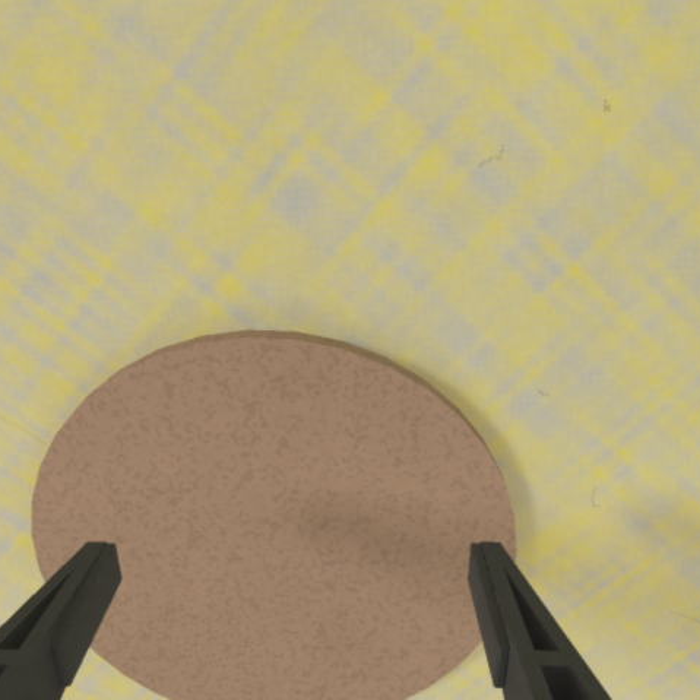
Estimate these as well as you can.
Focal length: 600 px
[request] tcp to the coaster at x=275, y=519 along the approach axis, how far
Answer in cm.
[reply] About 2.3 centimetres along the axis.
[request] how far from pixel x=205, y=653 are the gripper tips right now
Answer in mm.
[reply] The gap is 59 millimetres.
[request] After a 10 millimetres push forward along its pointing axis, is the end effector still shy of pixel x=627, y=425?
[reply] yes
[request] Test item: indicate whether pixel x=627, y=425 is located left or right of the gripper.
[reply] Going by the photo, right.
